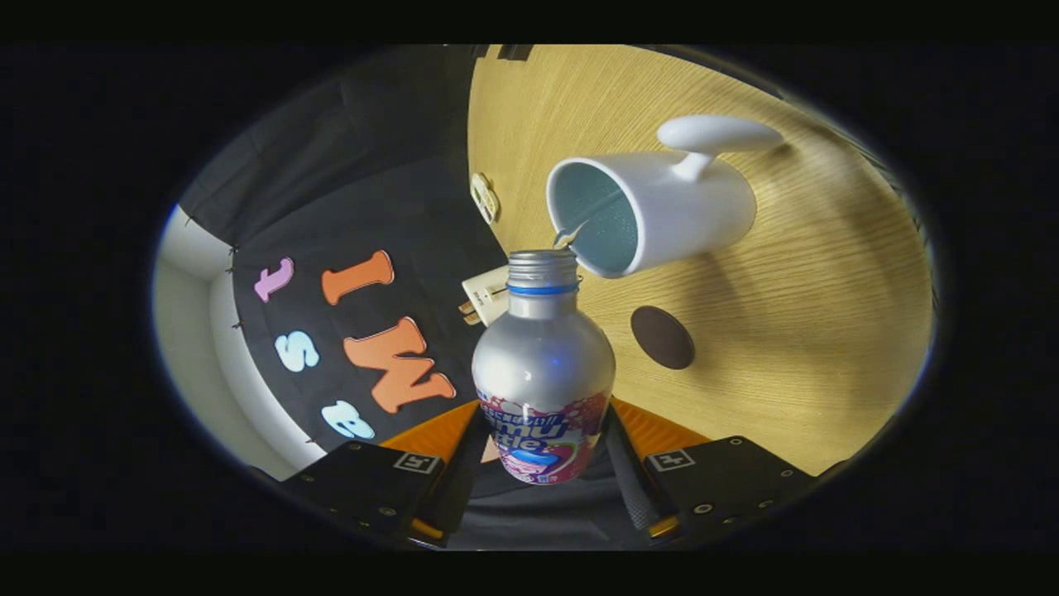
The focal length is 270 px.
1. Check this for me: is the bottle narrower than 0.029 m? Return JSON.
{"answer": false}
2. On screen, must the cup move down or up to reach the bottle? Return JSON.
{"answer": "down"}
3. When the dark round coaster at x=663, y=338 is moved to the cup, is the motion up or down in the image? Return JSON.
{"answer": "up"}
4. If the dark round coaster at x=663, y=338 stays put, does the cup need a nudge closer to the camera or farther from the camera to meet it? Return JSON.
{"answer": "farther"}
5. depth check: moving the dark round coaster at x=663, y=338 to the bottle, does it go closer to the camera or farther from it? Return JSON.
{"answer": "closer"}
